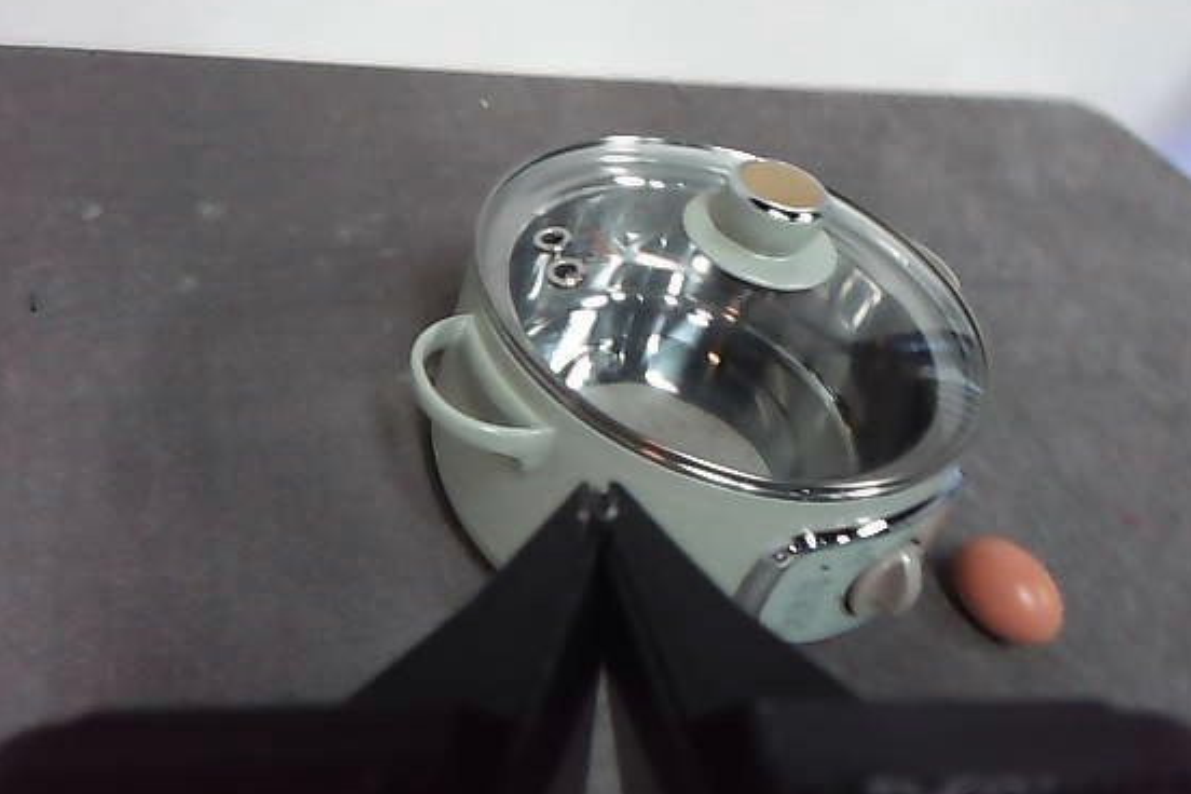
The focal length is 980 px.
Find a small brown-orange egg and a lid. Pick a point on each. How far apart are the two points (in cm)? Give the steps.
Small brown-orange egg: pixel (1010, 596), depth ≈ 48.4 cm
Lid: pixel (723, 316), depth ≈ 54.1 cm
Gap in the image plane ≈ 19.2 cm
Depth gap = 54.1 - 48.4 = 5.7 cm
Straight-line distance = √(gap in the image plane² + depth gap²) = √(19.2² + 5.7²) = 20.0 cm
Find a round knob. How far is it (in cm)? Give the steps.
Location: (887, 587)
Opposite edges: (855, 581), (920, 581)
Size in pixels = 920 - 855 = 65 px
True size ≈ 2.8 cm
Distance = focal length × true size / size in pixels = 980 × 2.8 / 65 = 42.2 cm
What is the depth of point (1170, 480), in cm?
63.5
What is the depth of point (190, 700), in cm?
38.2
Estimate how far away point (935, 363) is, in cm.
46.6
